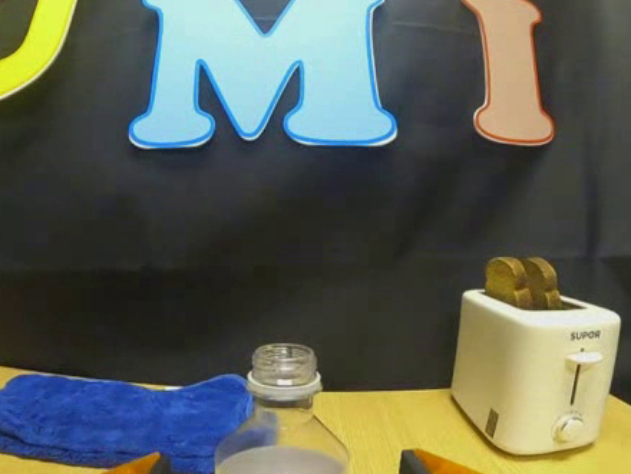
Q: From the viewpoint of this shot, is the point at <6, 171> under 26 cm away? Format: JSON
A: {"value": false}
Q: Depth to the point at <527, 368>, please. I need it in cm. Roughly is fine. Format: JSON
A: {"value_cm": 39}
Q: depth from camera for the point at <329, 164>
I need it in cm. Roughly is fine. Format: JSON
A: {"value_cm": 64}
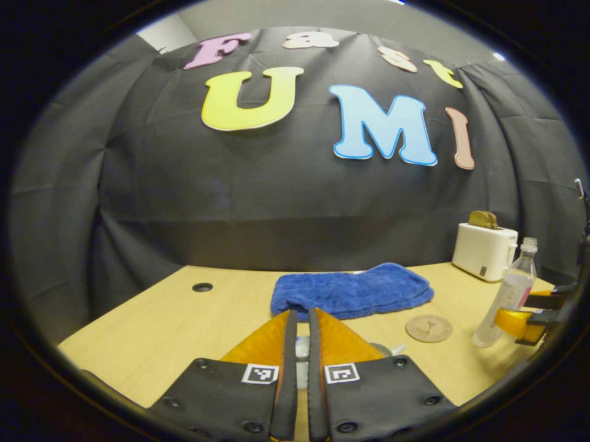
Q: From the viewpoint of this shot, is the point at <178, 223> under 28 cm away? Format: JSON
A: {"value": false}
Q: Depth to the point at <182, 304>, please. I need it in cm. Roughly is fine. Format: JSON
A: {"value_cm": 37}
Q: depth from camera for the point at <316, 221>
I need it in cm. Roughly is fine. Format: JSON
A: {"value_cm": 59}
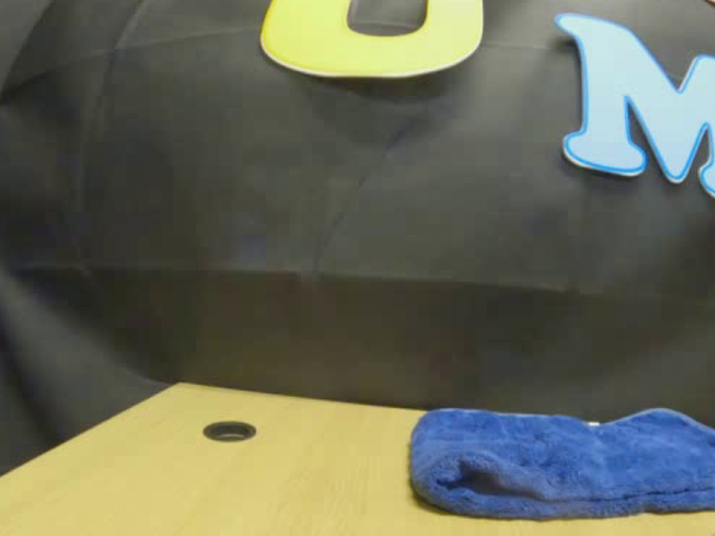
Q: From the viewpoint of this shot, is the point at <257, 478> under 50 cm away? Format: JSON
A: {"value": true}
Q: Depth to the point at <291, 214>, please. I need it in cm. Roughly is fine. Format: JSON
A: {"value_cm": 61}
Q: depth from camera for the point at <195, 462>
I need it in cm. Roughly is fine. Format: JSON
A: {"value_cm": 39}
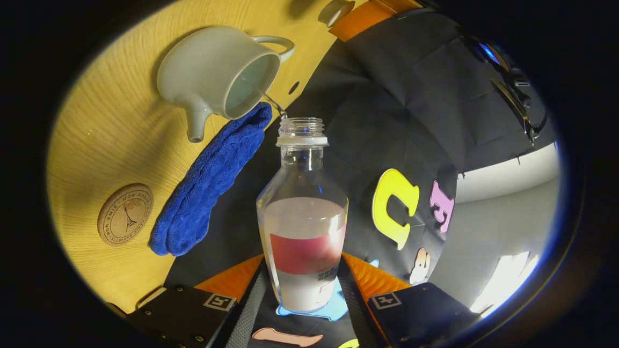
Q: From the viewpoint of this shot, is the point at <243, 287> under 20 cm away? Format: JSON
A: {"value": true}
Q: Depth to the point at <348, 276>, please. I need it in cm. Roughly is fine. Format: JSON
A: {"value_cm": 9}
Q: depth from camera for the point at <191, 94>
I need it in cm. Roughly is fine. Format: JSON
A: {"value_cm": 8}
